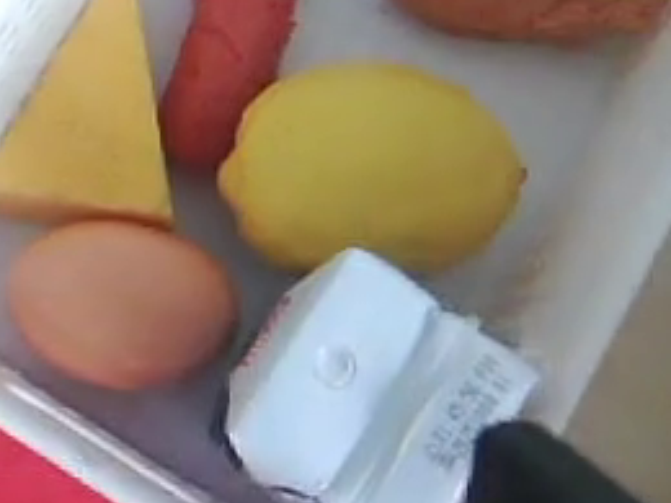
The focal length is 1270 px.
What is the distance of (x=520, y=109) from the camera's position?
359mm

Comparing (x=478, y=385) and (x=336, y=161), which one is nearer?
(x=478, y=385)

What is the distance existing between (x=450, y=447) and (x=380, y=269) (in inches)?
1.35

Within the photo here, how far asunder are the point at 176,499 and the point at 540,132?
0.151m

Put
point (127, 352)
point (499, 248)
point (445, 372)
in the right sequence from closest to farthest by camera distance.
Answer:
point (445, 372) < point (127, 352) < point (499, 248)

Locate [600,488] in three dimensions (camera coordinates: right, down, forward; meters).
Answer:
(0.021, 0.019, 0.109)

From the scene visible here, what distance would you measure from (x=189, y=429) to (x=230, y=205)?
0.061 m

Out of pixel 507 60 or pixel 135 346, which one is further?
pixel 507 60

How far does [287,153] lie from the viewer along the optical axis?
305 mm

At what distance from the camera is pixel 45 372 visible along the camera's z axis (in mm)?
328

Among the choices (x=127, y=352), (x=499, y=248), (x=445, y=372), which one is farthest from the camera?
(x=499, y=248)

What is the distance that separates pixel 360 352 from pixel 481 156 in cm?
8.9

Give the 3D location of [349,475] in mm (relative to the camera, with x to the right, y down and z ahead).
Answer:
(2, 41, 238)

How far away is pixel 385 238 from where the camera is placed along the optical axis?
0.306 meters

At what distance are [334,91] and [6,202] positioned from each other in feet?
0.284

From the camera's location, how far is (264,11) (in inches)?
12.99

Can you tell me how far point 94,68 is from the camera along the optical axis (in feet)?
1.028

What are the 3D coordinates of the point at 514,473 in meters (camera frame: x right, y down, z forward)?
(0.014, 0.018, 0.111)

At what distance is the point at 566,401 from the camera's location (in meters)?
0.262

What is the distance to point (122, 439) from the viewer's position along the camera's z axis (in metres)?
0.327

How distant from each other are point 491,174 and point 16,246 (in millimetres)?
125

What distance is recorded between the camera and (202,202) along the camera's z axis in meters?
0.337

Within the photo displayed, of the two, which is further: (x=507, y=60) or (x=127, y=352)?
(x=507, y=60)
